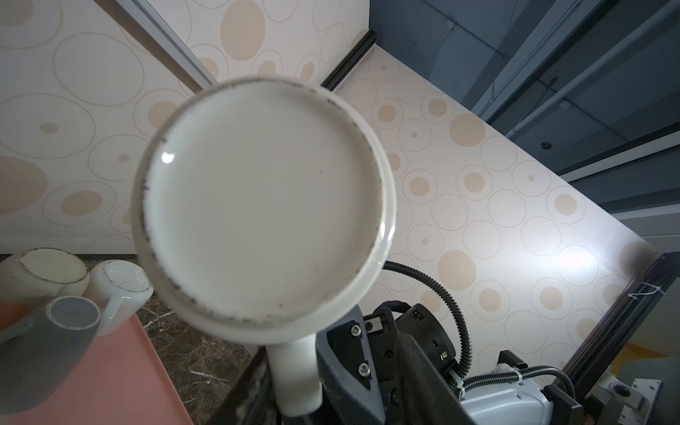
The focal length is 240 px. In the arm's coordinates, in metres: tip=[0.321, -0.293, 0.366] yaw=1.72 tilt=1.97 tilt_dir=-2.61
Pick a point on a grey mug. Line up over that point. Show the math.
Grey mug: at (57, 323)
Going straight down, the gripper lands at: (316, 373)
Offset right in the picture: about -0.201 m
Offset up in the picture: about 0.183 m
Picture right, in the arm's axes = (cos(yaw), sin(yaw)) = (cos(1.72), sin(1.72)) = (-0.149, 0.989)
Picture up, in the arm's axes = (-sin(yaw), cos(yaw)) = (-0.989, -0.149)
Move = offset right * picture right + offset up * picture up = -0.201 * (-0.149, 0.989) + 0.183 * (-0.989, -0.149) = (-0.151, -0.226) m
Goal = tip + move = (0.321, -0.293) + (-0.151, -0.226) = (0.170, -0.519) m
Distance to move = sqrt((-0.151)^2 + (-0.226)^2) = 0.272 m
Lined up to begin with (within 0.02 m)? 0.272 >= 0.02, so no
